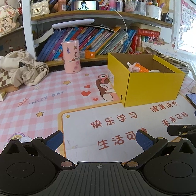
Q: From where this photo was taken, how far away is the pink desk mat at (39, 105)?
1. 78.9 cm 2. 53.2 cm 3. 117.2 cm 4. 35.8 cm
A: 4
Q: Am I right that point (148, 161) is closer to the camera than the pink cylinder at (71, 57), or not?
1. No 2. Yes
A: 2
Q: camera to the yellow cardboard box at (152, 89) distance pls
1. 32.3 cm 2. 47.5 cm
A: 1
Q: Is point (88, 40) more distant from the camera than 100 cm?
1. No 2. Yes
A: 1
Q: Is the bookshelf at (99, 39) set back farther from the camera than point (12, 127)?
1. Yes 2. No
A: 1
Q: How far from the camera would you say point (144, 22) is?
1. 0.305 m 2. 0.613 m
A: 2
